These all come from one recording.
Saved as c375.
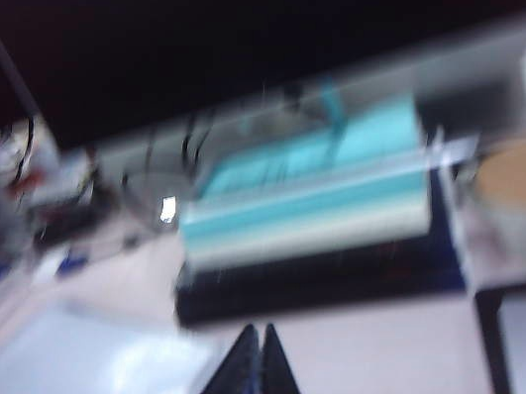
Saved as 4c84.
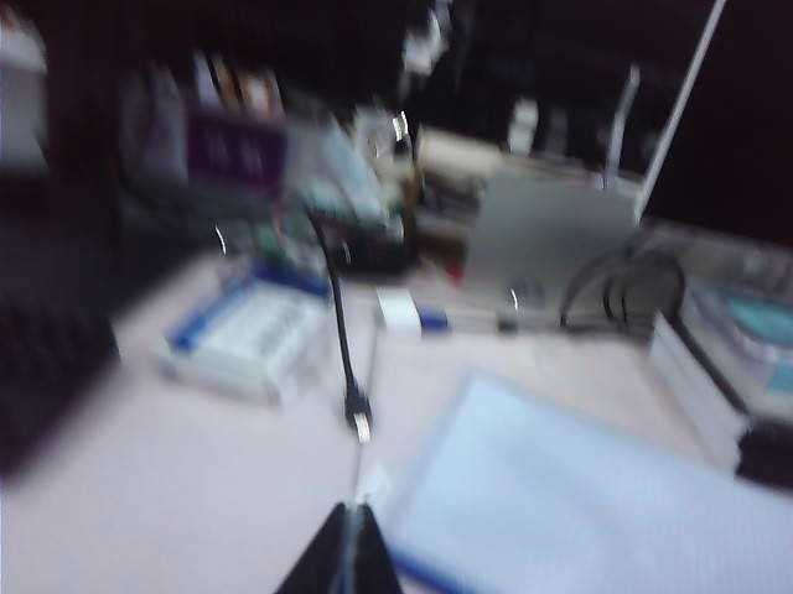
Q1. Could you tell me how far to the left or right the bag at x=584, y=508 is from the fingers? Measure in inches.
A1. right 5.4 in

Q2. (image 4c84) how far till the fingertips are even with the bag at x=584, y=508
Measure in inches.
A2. 8.9 in

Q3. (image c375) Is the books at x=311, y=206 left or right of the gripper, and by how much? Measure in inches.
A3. right 0.3 in

